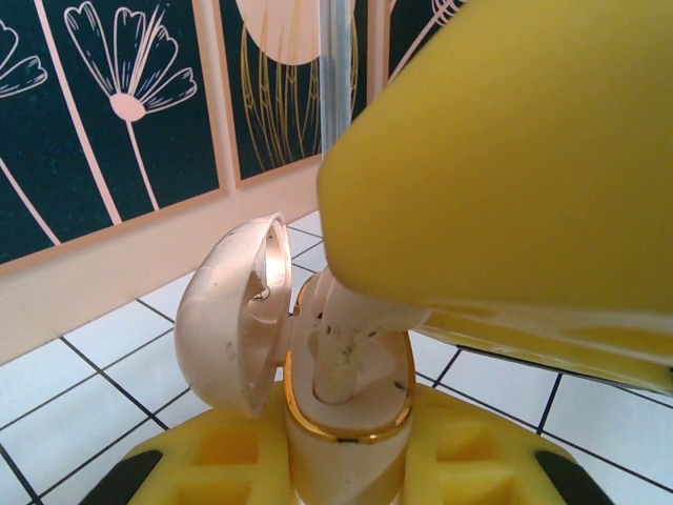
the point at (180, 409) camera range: 401 millimeters
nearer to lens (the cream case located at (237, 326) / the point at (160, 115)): the cream case located at (237, 326)
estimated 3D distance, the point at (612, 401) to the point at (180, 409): 419 millimeters
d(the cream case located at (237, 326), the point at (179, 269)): 589 millimeters
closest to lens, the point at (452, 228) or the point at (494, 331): the point at (452, 228)
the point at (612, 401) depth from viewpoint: 399 millimeters
